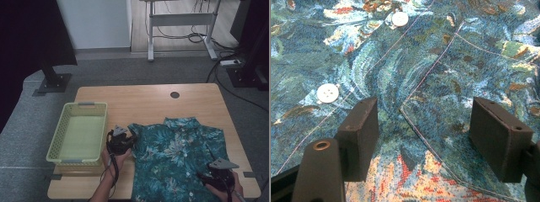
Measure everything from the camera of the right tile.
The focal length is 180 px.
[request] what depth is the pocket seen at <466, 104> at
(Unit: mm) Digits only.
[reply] 86
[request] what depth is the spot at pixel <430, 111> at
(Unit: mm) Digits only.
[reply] 86
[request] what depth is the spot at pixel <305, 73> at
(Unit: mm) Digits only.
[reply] 103
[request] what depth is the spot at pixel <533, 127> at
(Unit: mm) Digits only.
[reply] 79
